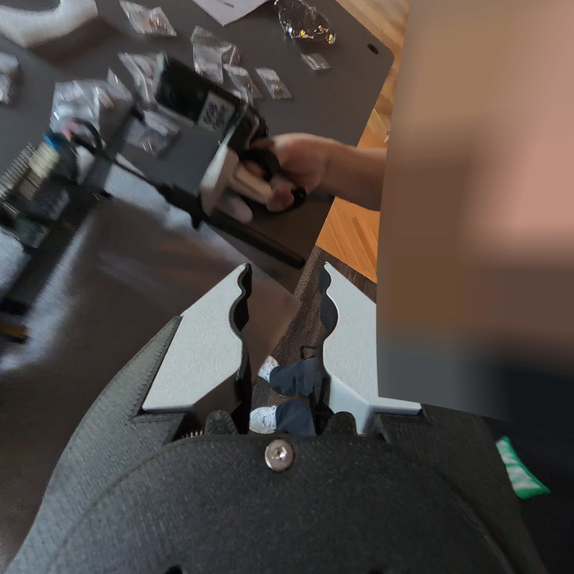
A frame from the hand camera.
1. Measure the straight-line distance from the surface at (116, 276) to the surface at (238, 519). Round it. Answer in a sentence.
distance from the surface at (116, 276) to the surface at (238, 519) is roughly 23 cm
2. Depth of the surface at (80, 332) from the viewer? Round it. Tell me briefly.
The surface at (80, 332) is at a depth of 19 cm.
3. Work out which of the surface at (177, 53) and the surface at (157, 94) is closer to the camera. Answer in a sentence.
Looking at the surface at (177, 53) and the surface at (157, 94), the camera sits closer to the surface at (157, 94).
